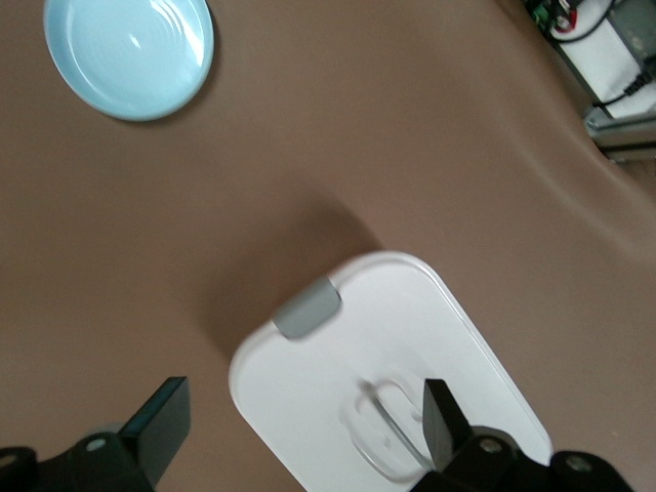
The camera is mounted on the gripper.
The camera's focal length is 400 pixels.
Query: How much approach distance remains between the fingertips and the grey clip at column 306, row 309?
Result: Measured along the approach axis, the fingertips are short of the grey clip at column 306, row 309 by 8.0 in.
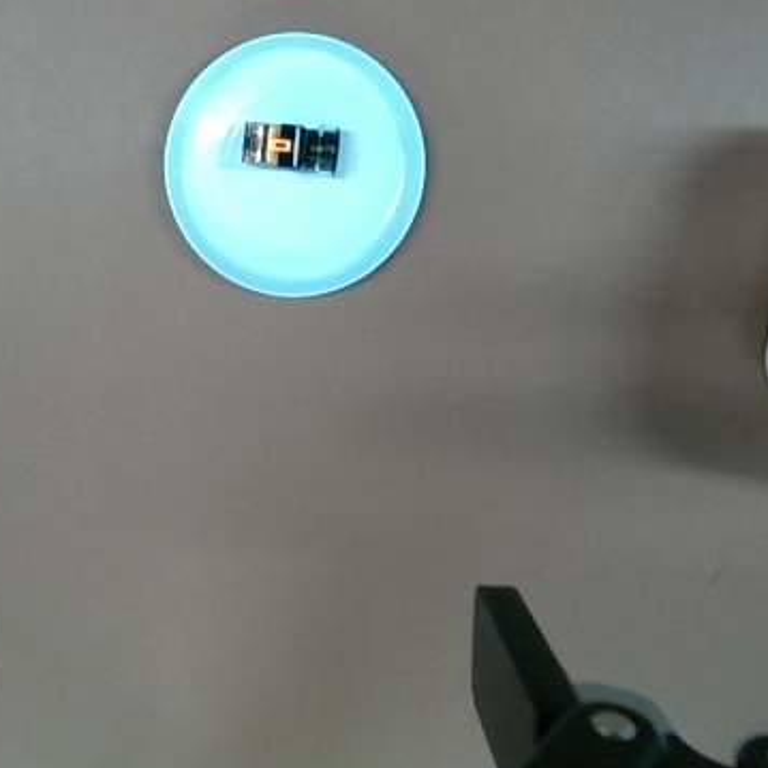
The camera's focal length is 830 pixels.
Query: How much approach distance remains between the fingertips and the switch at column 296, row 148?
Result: Measured along the approach axis, the fingertips are short of the switch at column 296, row 148 by 16.7 in.
